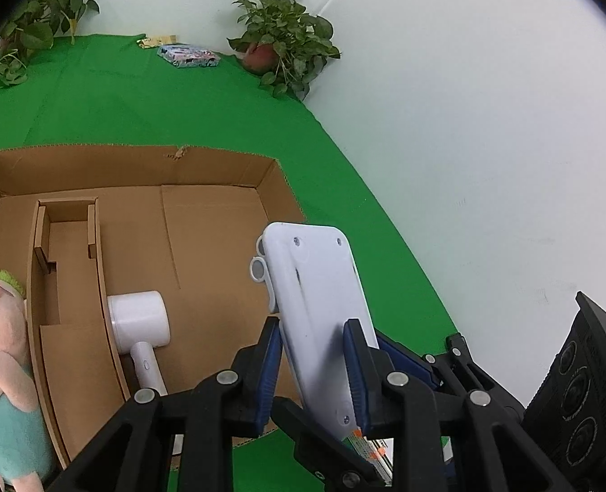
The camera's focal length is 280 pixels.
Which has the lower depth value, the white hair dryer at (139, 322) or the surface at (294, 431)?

The surface at (294, 431)

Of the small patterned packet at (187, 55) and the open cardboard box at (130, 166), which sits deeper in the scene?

The small patterned packet

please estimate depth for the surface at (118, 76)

46.3 cm

